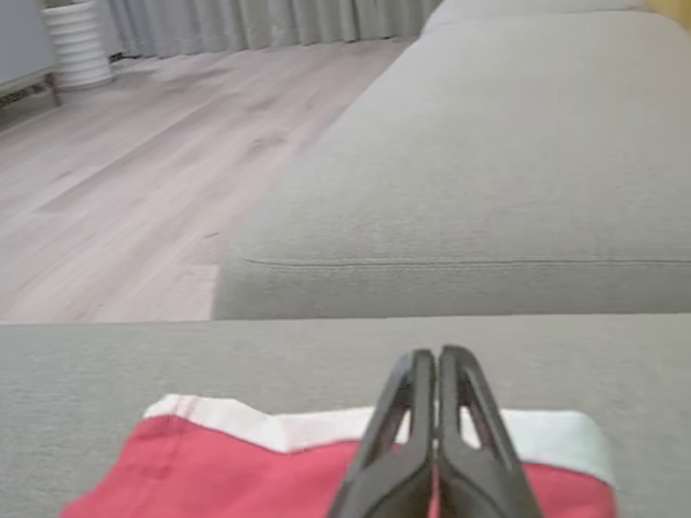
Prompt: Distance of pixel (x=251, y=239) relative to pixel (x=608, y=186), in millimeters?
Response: Estimated: 303 millimeters.

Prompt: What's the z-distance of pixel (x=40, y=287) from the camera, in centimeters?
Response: It's roughly 134.0 centimeters from the lens.

